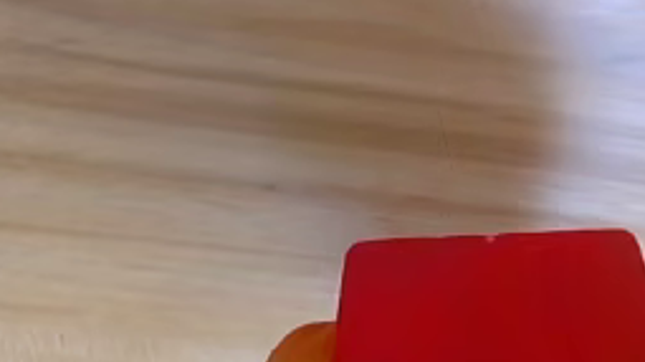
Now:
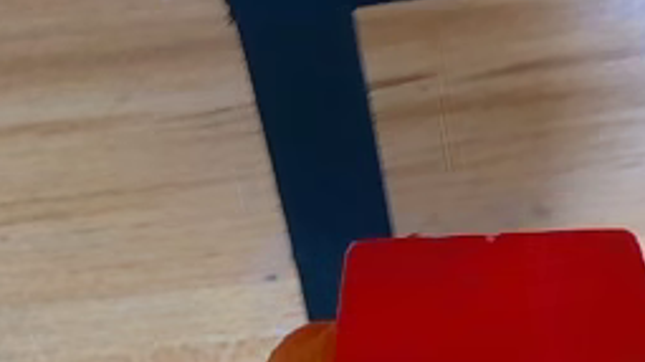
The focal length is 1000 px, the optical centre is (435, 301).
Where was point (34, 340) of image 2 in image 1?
out of view
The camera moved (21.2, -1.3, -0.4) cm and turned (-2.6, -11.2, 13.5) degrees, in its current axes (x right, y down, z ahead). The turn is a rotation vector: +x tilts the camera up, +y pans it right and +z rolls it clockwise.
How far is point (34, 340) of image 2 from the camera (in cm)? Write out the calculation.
In image 1: out of view, so can't triangulate
Depth by eye ≈ 19.9 cm
